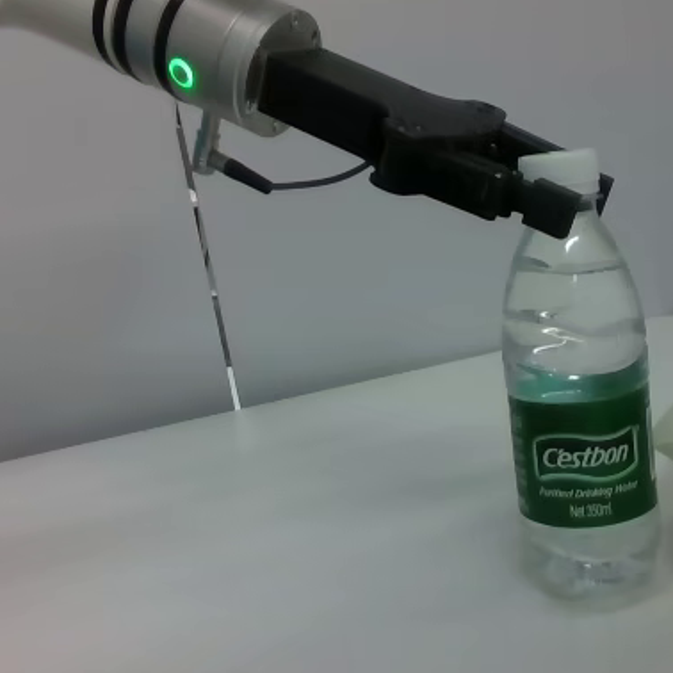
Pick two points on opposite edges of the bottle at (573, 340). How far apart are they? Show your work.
True size ≈ 18.4 cm
Edges: (559, 152), (594, 603)
Size in the image = √((594 − 559)² + (603 − 152)²) = 452 px
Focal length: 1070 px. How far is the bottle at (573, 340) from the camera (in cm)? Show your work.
Depth = focal length × true size ÷ size in the image = 1070 × 18.4 ÷ 452 = 43.6 cm
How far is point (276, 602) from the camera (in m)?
0.503
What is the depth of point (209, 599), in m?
0.517
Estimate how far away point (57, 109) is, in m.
0.760
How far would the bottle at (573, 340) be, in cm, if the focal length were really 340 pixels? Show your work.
Depth = focal length × true size ÷ size in the image = 340 × 18.4 ÷ 452 = 13.8 cm
